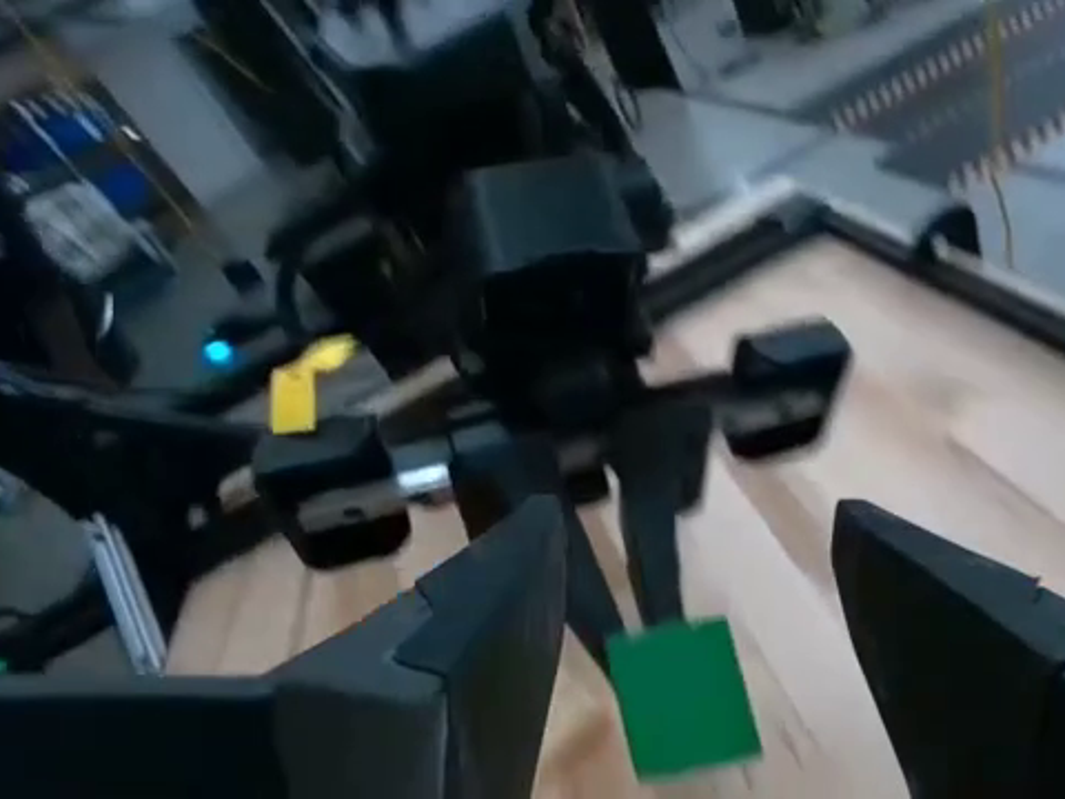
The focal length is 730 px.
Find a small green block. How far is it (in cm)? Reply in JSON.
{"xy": [680, 684], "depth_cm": 15.8}
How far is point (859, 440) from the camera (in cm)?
49.5
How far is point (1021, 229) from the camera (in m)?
2.15
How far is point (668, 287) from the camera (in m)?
0.75
